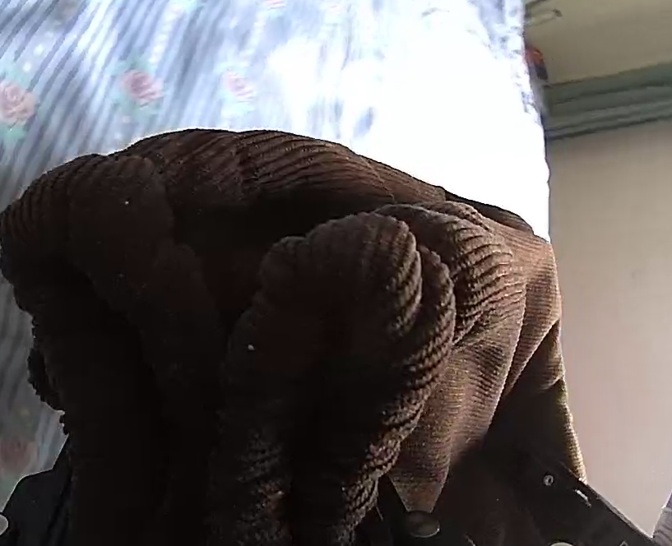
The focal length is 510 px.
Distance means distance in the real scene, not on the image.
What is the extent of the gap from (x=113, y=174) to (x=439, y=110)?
1.677ft

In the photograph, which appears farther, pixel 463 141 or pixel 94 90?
pixel 463 141

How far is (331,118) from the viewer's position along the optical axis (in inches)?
13.55

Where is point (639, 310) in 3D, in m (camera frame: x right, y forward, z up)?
(1.156, 1.646, -0.114)

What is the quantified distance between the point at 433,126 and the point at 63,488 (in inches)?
19.58

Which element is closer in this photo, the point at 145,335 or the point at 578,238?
the point at 145,335

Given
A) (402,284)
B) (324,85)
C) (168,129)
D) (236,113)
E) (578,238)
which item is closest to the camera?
(402,284)

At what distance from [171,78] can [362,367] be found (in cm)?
20.8

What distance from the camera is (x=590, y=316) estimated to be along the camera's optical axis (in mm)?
1751

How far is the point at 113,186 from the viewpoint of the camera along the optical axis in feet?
0.238

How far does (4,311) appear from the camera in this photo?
0.498ft

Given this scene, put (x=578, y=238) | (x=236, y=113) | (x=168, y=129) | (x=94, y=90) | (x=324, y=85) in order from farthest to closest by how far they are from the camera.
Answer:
(x=578, y=238) > (x=324, y=85) > (x=236, y=113) > (x=168, y=129) > (x=94, y=90)

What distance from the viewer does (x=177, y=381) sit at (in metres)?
0.074

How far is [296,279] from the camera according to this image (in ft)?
0.232

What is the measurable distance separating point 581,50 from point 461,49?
181.5cm

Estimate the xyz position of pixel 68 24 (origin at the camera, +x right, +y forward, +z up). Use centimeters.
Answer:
(-11.1, 18.2, 11.4)

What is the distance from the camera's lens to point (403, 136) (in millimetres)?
442

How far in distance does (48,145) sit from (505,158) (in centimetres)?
75.2

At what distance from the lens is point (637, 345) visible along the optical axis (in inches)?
63.12

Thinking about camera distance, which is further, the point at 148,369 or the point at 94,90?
the point at 94,90

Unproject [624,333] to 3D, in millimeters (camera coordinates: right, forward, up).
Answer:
(1088, 1647, -195)

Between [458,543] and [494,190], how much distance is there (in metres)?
0.675

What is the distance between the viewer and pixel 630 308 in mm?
1668
